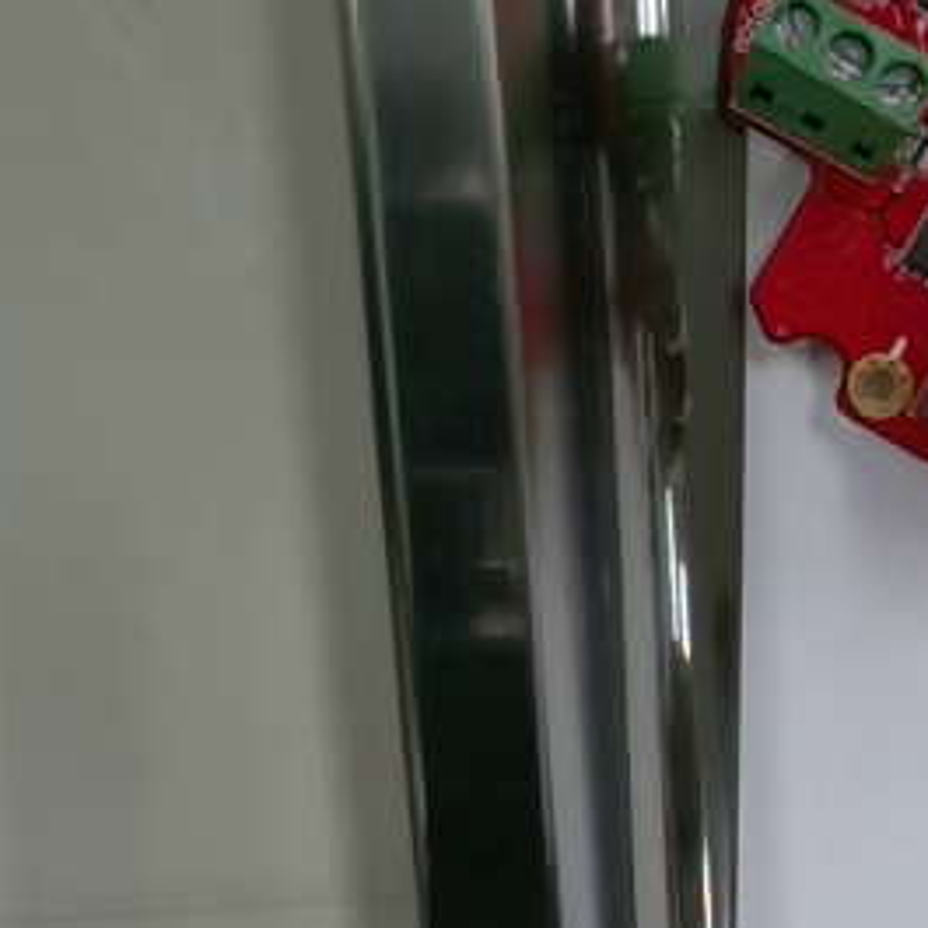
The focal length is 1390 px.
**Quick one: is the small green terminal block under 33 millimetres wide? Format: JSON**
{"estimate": true}

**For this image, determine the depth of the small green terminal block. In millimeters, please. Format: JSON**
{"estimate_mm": 112}

